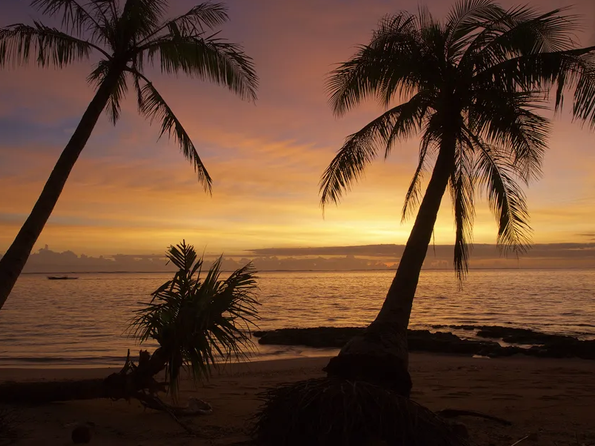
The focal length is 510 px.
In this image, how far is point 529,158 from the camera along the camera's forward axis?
34.6 ft

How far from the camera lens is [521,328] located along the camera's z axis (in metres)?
25.9

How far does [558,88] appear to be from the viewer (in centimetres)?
931

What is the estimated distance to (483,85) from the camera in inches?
377

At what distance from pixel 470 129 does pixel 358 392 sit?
6858 mm

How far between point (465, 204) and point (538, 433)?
550 cm

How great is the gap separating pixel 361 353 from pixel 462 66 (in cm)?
542

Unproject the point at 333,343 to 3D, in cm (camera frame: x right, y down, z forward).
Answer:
(137, 479, 2020)

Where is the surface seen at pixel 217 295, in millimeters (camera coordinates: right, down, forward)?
(-963, 867, 6027)

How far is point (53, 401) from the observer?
694 centimetres

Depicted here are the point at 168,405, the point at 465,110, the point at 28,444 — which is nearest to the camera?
the point at 28,444

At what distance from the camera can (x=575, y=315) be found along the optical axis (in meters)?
34.1

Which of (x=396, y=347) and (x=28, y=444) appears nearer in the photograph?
(x=28, y=444)

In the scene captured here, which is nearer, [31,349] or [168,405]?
[168,405]

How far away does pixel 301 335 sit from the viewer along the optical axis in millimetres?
21916

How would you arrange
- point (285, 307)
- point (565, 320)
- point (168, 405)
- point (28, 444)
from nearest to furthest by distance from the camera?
1. point (28, 444)
2. point (168, 405)
3. point (565, 320)
4. point (285, 307)

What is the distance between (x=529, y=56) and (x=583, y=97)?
1.20m

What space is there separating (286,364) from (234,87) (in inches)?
317

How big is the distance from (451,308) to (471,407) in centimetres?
3363

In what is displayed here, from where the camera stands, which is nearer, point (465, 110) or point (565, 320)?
point (465, 110)

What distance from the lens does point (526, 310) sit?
37814mm

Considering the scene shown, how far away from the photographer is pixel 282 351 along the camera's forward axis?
19.0 meters

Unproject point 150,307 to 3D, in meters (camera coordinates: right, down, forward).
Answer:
(-1.87, 1.07, 6.31)
